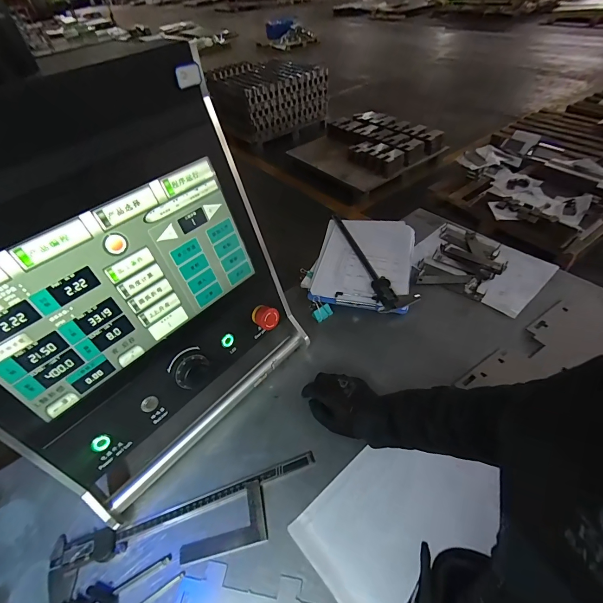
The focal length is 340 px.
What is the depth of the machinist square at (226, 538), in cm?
49.9
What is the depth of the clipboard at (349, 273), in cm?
87.0
